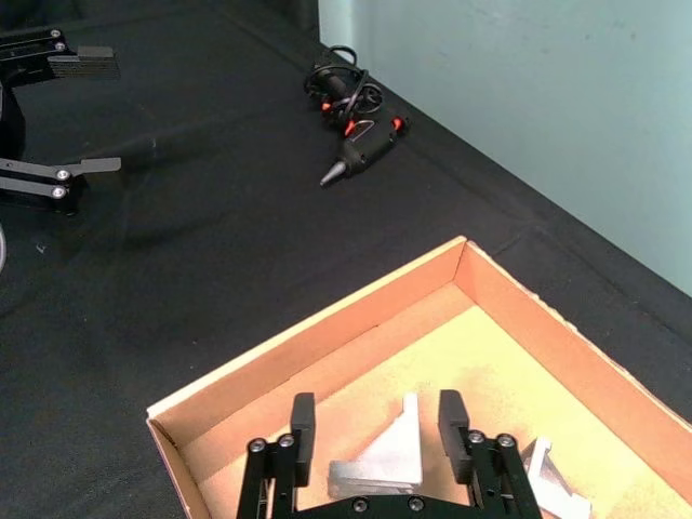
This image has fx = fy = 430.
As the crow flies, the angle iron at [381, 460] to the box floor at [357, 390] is 0.059 metres.
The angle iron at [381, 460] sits 0.183 metres from the camera.
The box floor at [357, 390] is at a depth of 0.240 metres.
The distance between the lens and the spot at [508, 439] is 0.135 metres.
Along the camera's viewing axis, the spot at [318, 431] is 0.224 metres out.
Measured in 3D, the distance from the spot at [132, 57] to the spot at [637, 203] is 0.673 metres.
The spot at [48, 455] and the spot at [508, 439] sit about 0.220 metres from each other.
